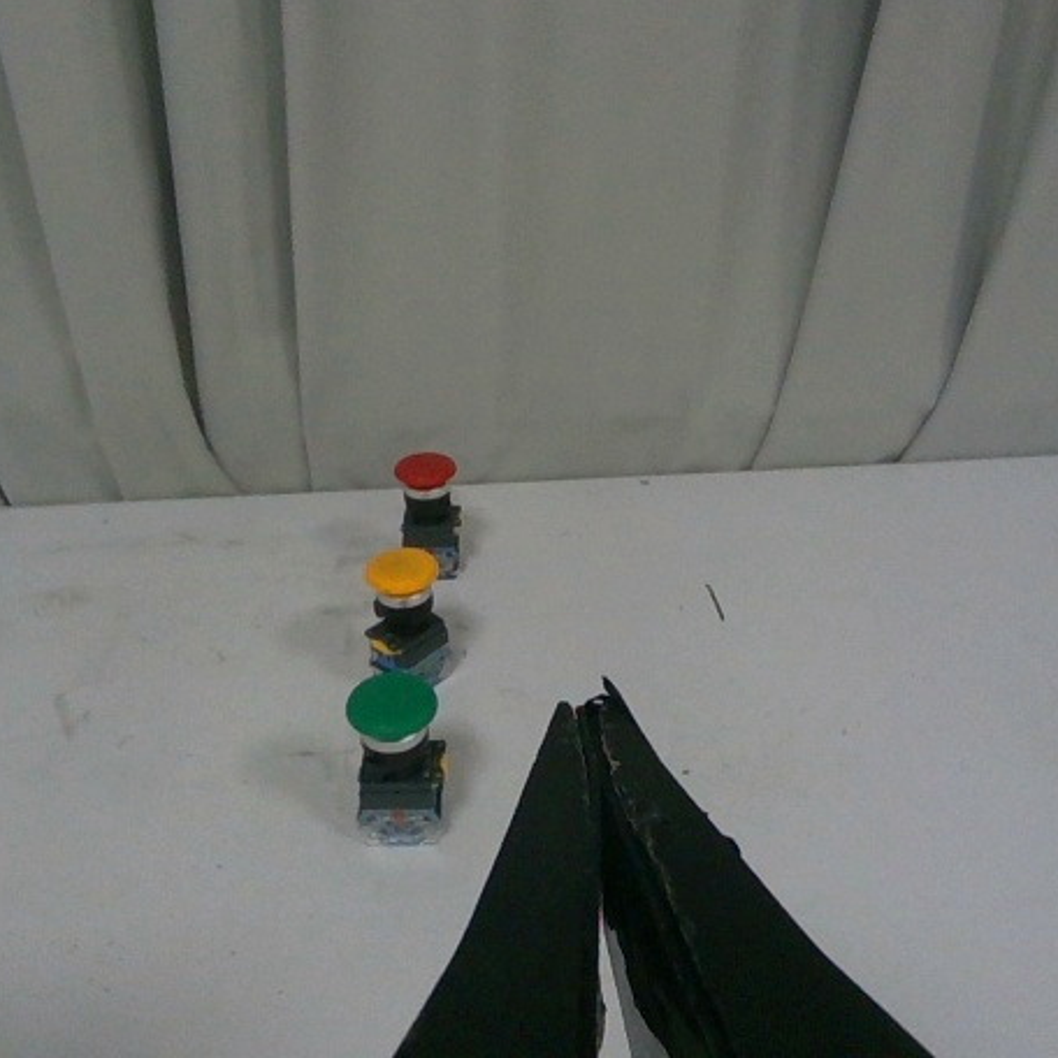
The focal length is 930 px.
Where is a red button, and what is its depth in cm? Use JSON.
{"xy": [425, 506], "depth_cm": 56.5}
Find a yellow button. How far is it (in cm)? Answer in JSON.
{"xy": [407, 604], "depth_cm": 46.7}
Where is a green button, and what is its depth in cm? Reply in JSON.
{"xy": [395, 757], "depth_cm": 38.1}
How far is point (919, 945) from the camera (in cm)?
36.7
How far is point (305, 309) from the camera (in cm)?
59.4
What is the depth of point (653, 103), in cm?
53.2
